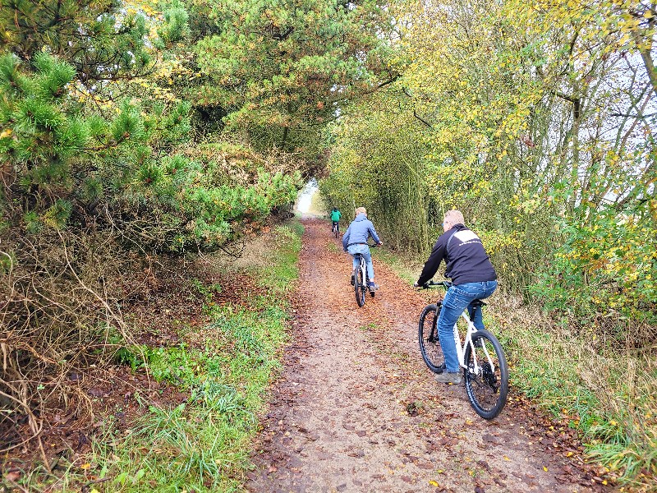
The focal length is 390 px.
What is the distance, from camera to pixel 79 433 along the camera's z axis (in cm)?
349

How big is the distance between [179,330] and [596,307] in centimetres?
650

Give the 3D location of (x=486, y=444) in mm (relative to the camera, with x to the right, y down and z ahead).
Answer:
(1568, 1960, 3820)

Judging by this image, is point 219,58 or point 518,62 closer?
point 518,62

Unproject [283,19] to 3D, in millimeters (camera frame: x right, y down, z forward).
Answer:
(-1285, -6519, 11055)

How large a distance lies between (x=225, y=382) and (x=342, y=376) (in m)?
1.65

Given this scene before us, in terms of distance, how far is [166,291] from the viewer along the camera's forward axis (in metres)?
7.40

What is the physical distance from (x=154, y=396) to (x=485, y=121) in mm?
7811

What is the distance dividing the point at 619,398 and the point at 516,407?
3.29 ft

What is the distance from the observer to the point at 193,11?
1267 cm

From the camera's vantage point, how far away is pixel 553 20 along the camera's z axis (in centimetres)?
532

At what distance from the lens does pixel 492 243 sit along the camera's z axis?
8.15 meters

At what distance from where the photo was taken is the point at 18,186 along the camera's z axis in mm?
3805

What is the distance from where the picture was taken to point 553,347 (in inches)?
212

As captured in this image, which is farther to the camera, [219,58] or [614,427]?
[219,58]

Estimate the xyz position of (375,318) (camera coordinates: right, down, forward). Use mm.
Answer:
(1016, 1545, 8281)

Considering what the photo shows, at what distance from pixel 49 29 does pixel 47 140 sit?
1952mm

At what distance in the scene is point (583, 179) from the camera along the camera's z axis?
6410 millimetres

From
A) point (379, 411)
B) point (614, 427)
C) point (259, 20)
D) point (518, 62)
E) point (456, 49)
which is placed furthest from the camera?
point (259, 20)

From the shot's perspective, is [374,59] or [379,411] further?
[374,59]

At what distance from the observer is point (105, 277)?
5.00 metres

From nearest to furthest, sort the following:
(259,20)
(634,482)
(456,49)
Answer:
(634,482)
(456,49)
(259,20)

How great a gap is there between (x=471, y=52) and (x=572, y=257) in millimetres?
5717
